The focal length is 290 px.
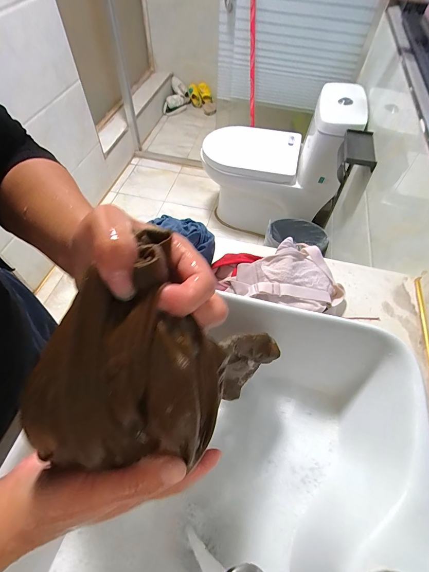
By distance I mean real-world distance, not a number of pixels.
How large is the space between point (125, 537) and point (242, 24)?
150.7 cm

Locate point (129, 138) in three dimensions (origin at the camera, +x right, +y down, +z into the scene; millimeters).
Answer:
(-507, -887, 1749)

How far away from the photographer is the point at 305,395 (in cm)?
38.0

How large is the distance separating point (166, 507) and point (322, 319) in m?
0.268

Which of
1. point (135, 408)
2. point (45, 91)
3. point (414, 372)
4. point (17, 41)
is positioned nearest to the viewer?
point (135, 408)

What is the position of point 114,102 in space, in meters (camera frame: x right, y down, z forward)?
(-0.557, -1.027, 1.634)

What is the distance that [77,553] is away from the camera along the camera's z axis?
11.40 inches

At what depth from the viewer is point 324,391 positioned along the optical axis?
37.5 centimetres

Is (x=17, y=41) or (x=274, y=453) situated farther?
(x=17, y=41)

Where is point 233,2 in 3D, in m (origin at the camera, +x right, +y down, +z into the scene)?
(0.068, -1.031, 1.061)

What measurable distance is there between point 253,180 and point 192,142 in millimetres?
854

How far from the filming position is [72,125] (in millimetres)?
1273

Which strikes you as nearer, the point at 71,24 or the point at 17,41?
the point at 17,41

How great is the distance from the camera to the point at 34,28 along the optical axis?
1.030m

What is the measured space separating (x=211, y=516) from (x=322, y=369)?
0.675 ft

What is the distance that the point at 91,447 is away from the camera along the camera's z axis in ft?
0.527

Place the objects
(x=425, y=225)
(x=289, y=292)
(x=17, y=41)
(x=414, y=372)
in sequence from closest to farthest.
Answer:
(x=414, y=372), (x=289, y=292), (x=425, y=225), (x=17, y=41)

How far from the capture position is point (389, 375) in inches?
12.78

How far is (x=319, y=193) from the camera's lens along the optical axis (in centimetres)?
119.7

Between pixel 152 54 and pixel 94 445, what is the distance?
2257 mm

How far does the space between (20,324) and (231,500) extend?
34.7 centimetres

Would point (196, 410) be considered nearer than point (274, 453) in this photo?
Yes

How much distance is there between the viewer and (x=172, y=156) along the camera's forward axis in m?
1.855
